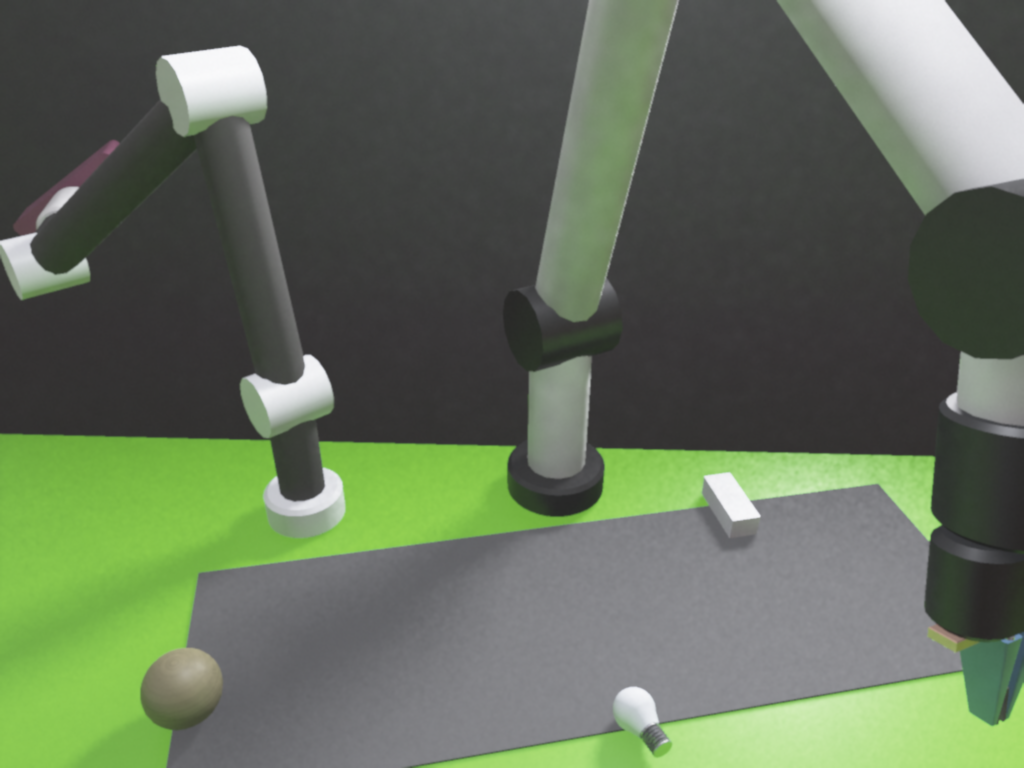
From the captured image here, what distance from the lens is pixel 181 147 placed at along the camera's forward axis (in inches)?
25.80

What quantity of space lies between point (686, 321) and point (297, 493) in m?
0.59

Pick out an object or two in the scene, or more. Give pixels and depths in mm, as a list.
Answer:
- ball [181, 689]: 587 mm
- block [730, 505]: 796 mm

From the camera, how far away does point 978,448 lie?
37.6 centimetres

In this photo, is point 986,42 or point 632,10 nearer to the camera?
point 632,10

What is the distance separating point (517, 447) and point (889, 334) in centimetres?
59.0

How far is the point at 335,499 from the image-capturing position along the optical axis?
2.592 ft

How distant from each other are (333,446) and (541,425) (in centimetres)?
25.8

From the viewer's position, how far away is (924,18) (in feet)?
1.23

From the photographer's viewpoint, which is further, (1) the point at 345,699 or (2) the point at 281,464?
(2) the point at 281,464

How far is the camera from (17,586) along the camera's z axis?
73.8 centimetres

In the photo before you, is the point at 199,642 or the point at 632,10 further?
the point at 199,642

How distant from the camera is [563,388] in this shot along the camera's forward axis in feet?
2.48

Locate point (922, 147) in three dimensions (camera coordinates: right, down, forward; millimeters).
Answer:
(184, -106, 374)

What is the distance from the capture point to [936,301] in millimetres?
378

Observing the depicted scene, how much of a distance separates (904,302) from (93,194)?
959 mm

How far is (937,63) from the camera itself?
0.37 m

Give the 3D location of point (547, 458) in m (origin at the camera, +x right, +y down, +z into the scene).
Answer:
(0.034, 0.071, 0.801)
